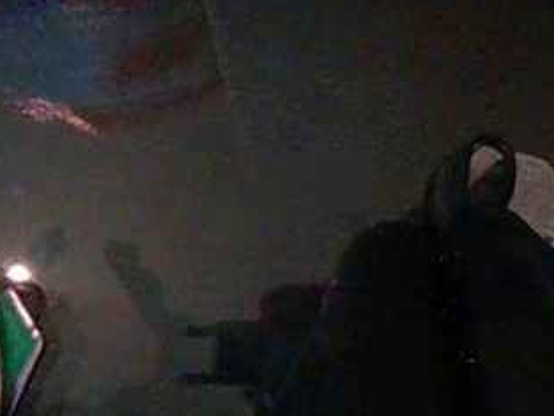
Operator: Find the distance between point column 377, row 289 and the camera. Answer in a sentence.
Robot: Point column 377, row 289 has a depth from the camera of 7.3 cm.
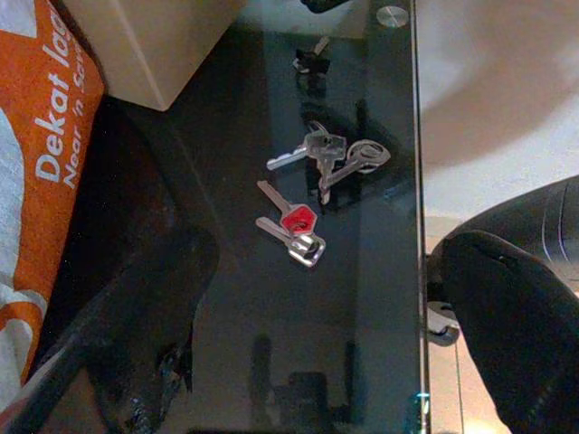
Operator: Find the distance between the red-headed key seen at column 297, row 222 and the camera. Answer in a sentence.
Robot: The red-headed key seen at column 297, row 222 has a depth from the camera of 23.3 cm.
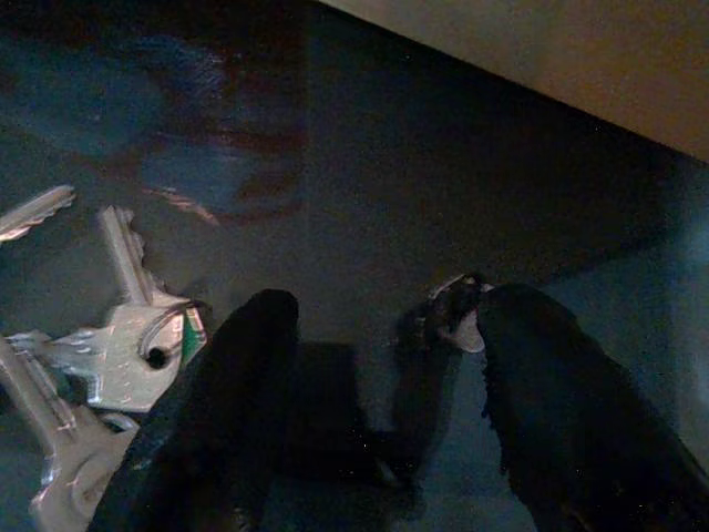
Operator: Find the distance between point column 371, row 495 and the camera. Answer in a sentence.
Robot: Point column 371, row 495 has a depth from the camera of 11.7 cm.
